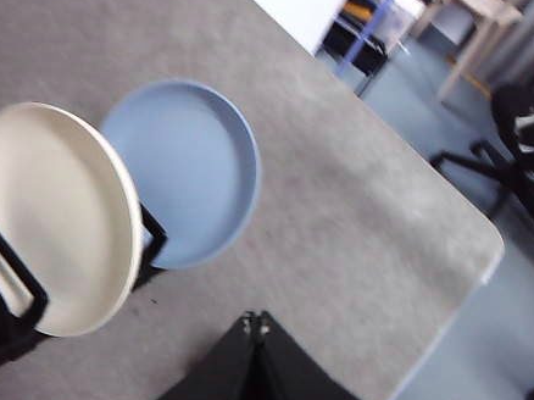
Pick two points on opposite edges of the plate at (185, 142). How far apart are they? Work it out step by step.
True size ≈ 19.1 cm
Opposite edges: (157, 82), (223, 249)
Size in the image = √((223 − 157)² + (249 − 82)²) = 180 px
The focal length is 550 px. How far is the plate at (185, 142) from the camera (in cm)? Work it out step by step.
Depth = focal length × true size / size in the image = 550 × 19.1 / 180 = 58.4 cm
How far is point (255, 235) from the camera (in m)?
0.723
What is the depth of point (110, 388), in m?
0.520
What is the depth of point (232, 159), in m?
0.580
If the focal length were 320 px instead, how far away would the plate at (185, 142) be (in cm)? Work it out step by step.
Depth = focal length × true size / size in the image = 320 × 19.1 / 180 = 34.0 cm
